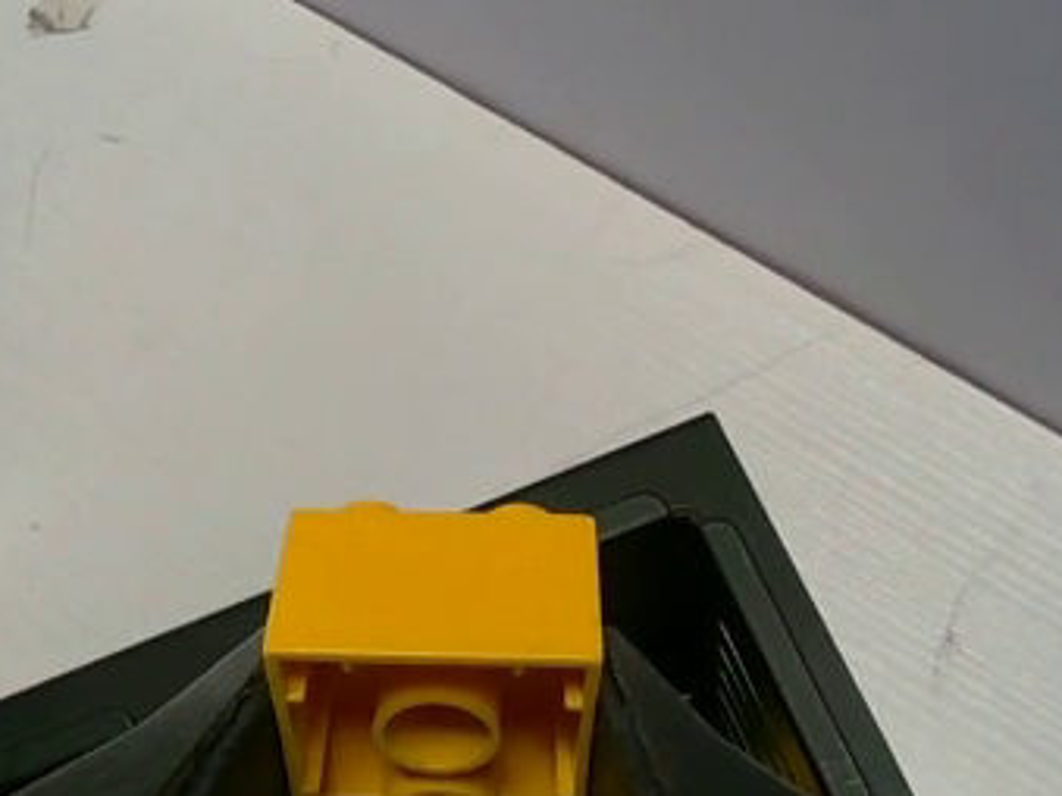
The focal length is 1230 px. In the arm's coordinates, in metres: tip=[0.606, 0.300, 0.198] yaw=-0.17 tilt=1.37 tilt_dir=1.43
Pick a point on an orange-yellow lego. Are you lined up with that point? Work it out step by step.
Orange-yellow lego: at (437, 644)
Going straight down, the gripper lands at: (444, 656)
Offset right in the picture ≈ 0.005 m
Offset up in the picture ≈ -0.010 m
Picture right, in the arm's axes = (cos(yaw), sin(yaw)) = (cos(-0.17), sin(-0.17)) = (0.986, -0.169)
Picture up, in the arm's axes = (-sin(yaw), cos(yaw)) = (0.169, 0.986)
Move = offset right * picture right + offset up * picture up = 0.005 * (0.986, -0.169) + (-0.010) * (0.169, 0.986) = (0.003, -0.011) m
Target = tip + move = (0.606, 0.300) + (0.003, -0.011) = (0.609, 0.289) m
Distance to move = sqrt(0.003^2 + (-0.011)^2) = 0.011 m
Lined up (within 0.02 m)? 0.011 < 0.02, so yes
